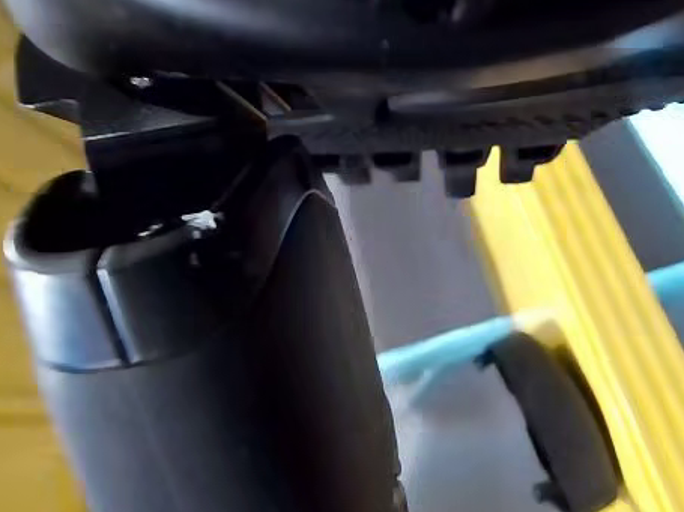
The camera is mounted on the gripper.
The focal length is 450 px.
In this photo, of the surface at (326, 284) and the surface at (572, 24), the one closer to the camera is the surface at (572, 24).
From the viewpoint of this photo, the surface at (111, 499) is 63 millimetres away.
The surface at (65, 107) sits 77 millimetres from the camera.
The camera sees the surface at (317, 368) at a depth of 69 millimetres.
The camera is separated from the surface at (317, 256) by 70 millimetres.
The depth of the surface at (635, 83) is 60 millimetres.
